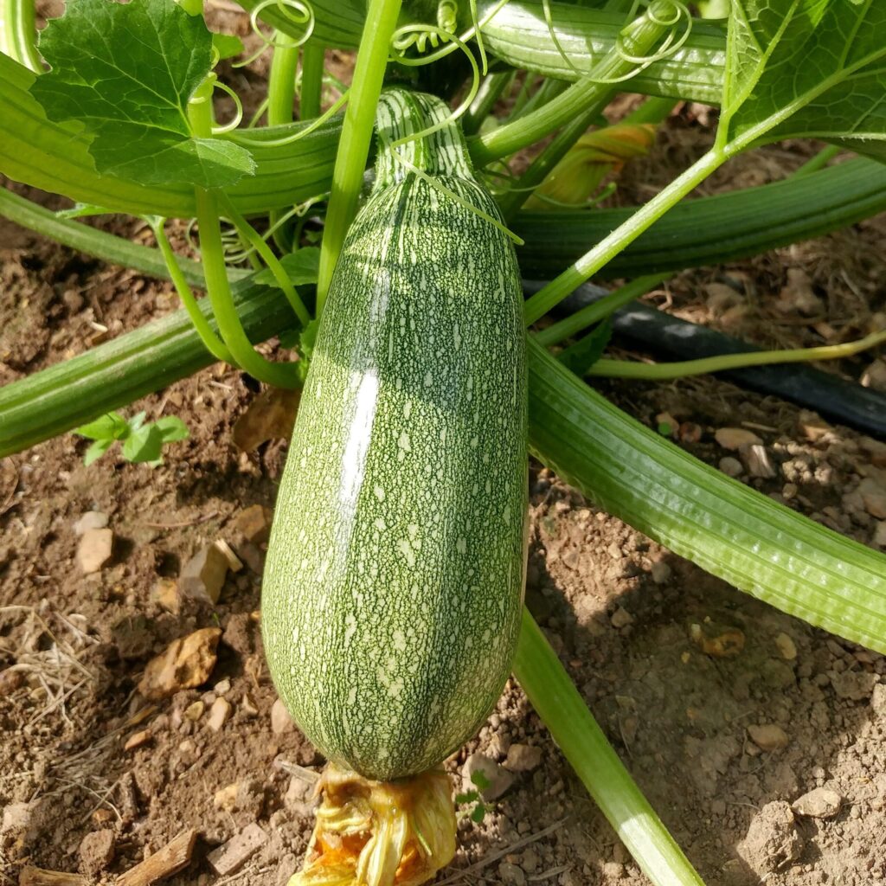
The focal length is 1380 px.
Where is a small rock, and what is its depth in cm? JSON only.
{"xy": [181, 664], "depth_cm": 48.8}
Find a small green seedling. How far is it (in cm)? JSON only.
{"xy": [132, 436], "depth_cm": 52.1}
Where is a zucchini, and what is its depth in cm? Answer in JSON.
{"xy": [405, 472], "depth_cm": 40.6}
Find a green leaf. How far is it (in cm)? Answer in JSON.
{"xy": [295, 267], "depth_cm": 47.5}
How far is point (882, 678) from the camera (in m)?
0.488
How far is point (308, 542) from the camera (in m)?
0.413
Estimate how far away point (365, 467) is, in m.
0.408
